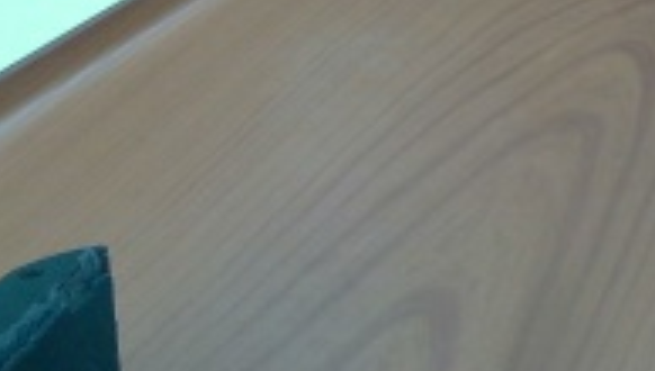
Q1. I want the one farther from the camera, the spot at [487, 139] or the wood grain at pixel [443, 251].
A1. spot at [487, 139]

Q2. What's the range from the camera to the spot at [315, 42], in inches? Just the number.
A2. 10.0

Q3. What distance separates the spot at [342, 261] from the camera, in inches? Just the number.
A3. 7.5

